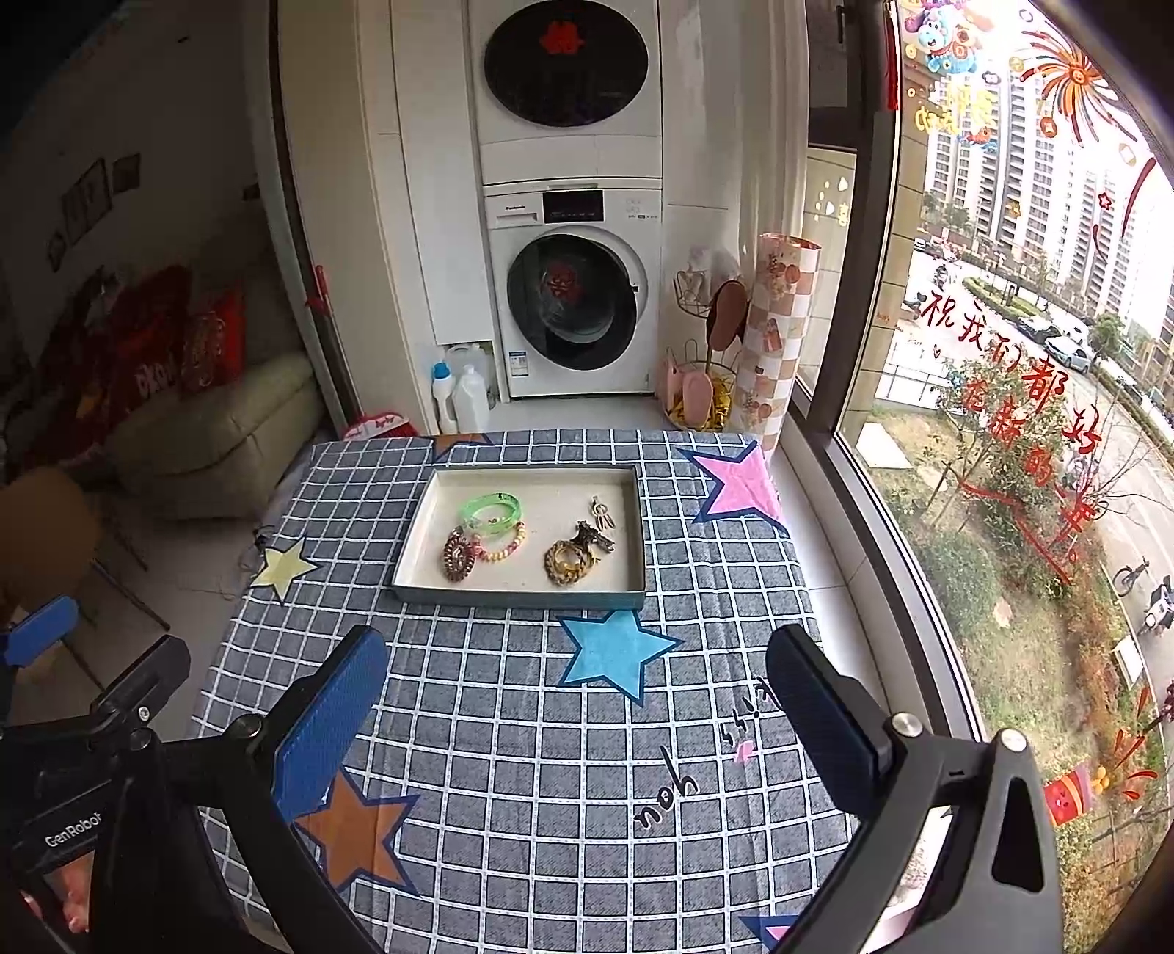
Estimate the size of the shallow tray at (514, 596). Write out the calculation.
Actual span: about 30.2 cm
Edges: (404, 536), (643, 537)
Span in pixels = sqrt((643 - 404)^2 + (537 - 536)^2) = 239 px
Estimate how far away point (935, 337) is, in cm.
78.8
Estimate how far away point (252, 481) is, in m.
1.14
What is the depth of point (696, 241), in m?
1.36
